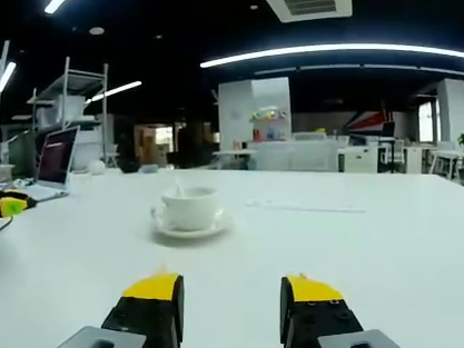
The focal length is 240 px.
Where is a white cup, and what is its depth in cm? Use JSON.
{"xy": [193, 209], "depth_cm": 35.9}
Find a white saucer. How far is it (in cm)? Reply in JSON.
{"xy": [217, 226], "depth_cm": 38.9}
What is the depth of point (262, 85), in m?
4.290
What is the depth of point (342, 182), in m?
0.772
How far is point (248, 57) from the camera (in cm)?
403.2
